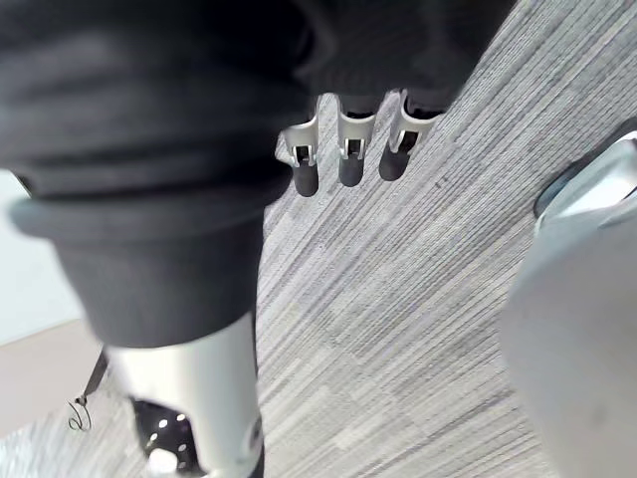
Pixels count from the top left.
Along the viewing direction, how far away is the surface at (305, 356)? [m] Roughly 0.780 m.
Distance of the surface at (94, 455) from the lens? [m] Roughly 1.370 m.
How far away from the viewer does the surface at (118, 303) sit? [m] Roughly 0.062 m.
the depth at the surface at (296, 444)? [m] Roughly 0.907 m.
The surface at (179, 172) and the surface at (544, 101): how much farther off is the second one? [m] Roughly 0.405 m.
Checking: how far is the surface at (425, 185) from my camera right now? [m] Roughly 0.557 m.
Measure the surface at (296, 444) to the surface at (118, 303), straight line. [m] Roughly 1.019 m.
